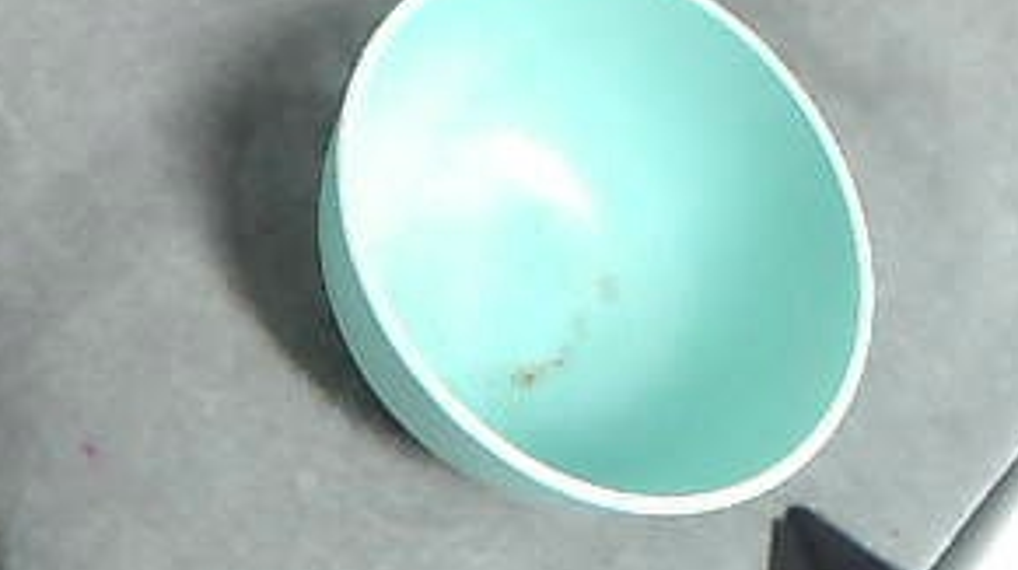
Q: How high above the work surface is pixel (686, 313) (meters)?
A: 0.017 m
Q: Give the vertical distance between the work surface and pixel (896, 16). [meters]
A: 0.000 m
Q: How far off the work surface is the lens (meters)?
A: 0.306 m
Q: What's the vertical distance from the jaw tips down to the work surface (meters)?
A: 0.191 m
